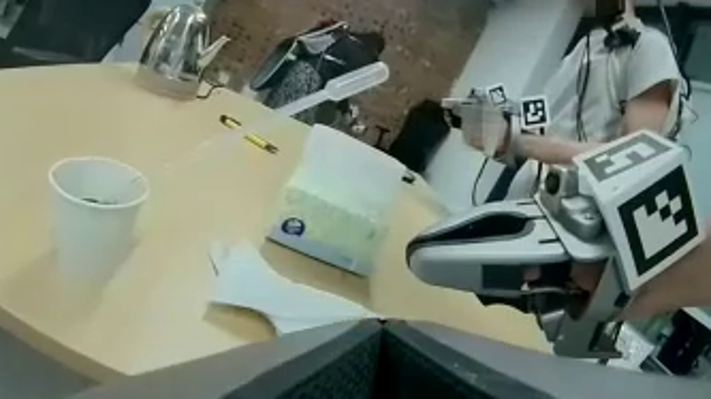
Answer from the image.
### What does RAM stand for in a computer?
Random access memory

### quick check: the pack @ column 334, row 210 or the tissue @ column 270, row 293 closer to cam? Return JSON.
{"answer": "tissue"}

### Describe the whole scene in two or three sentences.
A light wooden table holds a white cup, a shiny metal kettle, a tissue pack and a few smaller items. On the right, a person in a light short-sleeved top is near a gripper device that carries black-and-white square markers. Dark gripper parts show along the bottom edge, and a brownish floor is visible beyond the table.

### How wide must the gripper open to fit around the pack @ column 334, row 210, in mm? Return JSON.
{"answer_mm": 123}

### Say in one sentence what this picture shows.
It shows a tilted view of a table with a few everyday objects on it, with a person and a marker-covered gripper at the right.

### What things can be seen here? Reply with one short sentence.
I can see a white cup, a metal kettle, a pack of tissues, a yellow and black pen-like object, a clear plastic dropper-like object, a gripper with square markers and a person.

